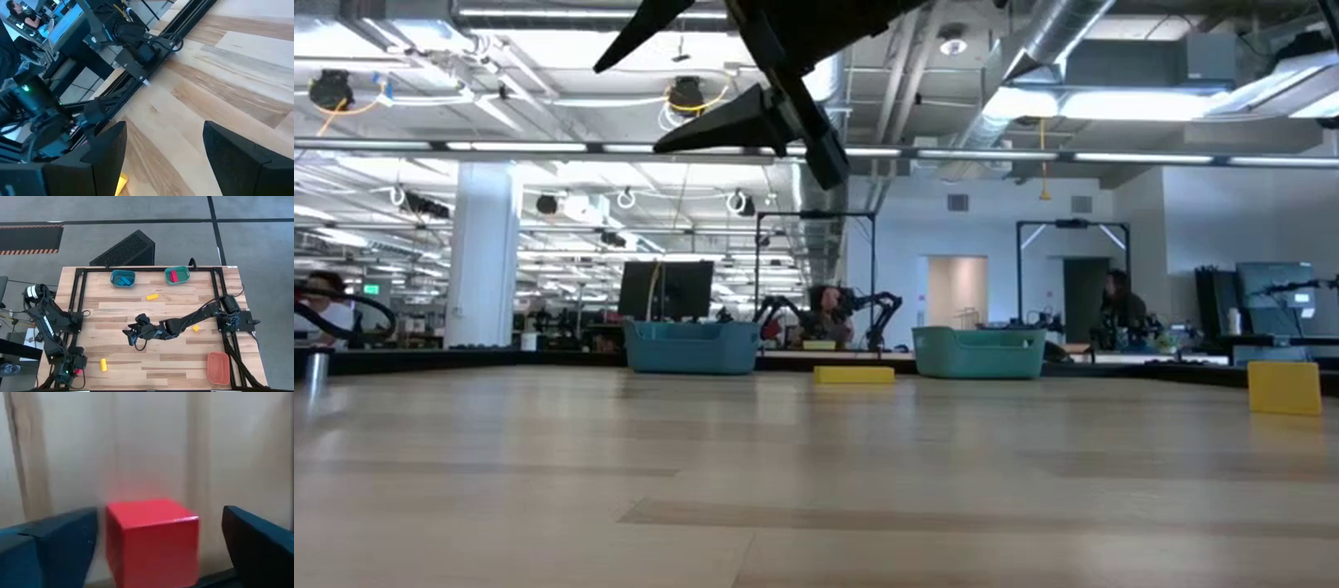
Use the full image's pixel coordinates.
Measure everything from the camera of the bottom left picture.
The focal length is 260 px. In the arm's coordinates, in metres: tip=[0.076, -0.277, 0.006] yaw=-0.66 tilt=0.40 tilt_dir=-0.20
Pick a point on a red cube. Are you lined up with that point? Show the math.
Red cube: at (152, 543)
Spot straight below the gripper: (160, 518)
Error right in the picture ≈ -0.012 m
Error up in the picture ≈ -0.001 m
Picture right, in the arm's axes = (cos(yaw), sin(yaw)) = (cos(-0.66), sin(-0.66)) = (0.790, -0.613)
Picture up, in the arm's axes = (-sin(yaw), cos(yaw)) = (0.613, 0.790)
Move = error right · picture right + error up · picture up = -0.012 · (0.790, -0.613) + (-0.001) · (0.613, 0.790) = (-0.010, 0.007) m
Target = tip + move = (0.076, -0.277) + (-0.010, 0.007) = (0.066, -0.270) m
Length of the move = √((-0.010)² + 0.007²) = 0.012 m
Lined up (within 0.02 m)? 0.012 < 0.02, so yes
